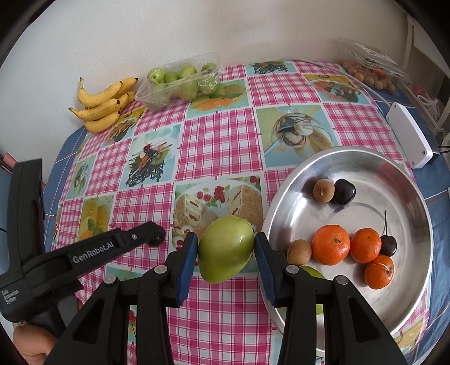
1. Let's figure out how wide the green fruit at 227,242 is. [centimetres] Roughly is fine. Digits only.
4
2. Straight-line distance, the brown fruit at 324,188 to the metal tray at 294,216? [centimetres] Roughly is fine. Digits only.
4
3. How far away from the viewer does the metal tray sit? [centimetres] Roughly is fine. Digits only.
18
